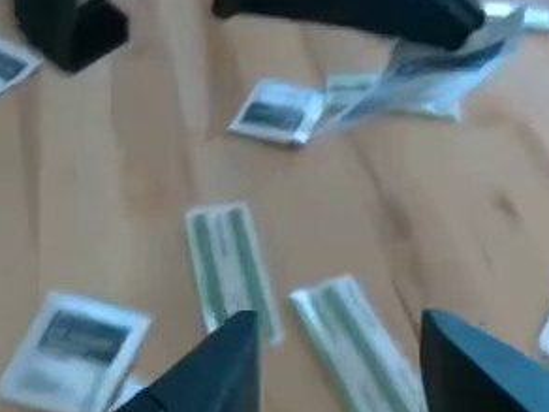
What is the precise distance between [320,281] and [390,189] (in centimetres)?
7.9

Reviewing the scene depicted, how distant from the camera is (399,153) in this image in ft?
1.23

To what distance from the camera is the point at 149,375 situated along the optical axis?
0.27m

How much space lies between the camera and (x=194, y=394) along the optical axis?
7.3 cm

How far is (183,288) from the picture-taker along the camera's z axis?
11.99 inches

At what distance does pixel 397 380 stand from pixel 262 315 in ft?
0.23

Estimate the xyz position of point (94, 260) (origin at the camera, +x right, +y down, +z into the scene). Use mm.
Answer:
(-91, 28, 314)

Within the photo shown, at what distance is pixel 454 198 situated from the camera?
0.35 meters

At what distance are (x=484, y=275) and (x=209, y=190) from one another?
157 millimetres

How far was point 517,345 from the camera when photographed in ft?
0.95

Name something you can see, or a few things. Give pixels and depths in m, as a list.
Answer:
- little tilted (429, 72): 0.190 m

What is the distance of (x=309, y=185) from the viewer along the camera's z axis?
1.162 feet

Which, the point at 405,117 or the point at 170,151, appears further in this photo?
the point at 405,117

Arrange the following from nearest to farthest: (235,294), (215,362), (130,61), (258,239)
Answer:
(215,362) → (235,294) → (258,239) → (130,61)

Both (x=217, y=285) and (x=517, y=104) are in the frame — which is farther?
(x=517, y=104)

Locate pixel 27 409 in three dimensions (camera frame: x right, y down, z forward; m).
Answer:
(-0.106, 0.087, 0.261)

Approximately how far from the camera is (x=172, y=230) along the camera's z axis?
32.9 cm

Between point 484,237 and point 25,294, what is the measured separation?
0.787 ft
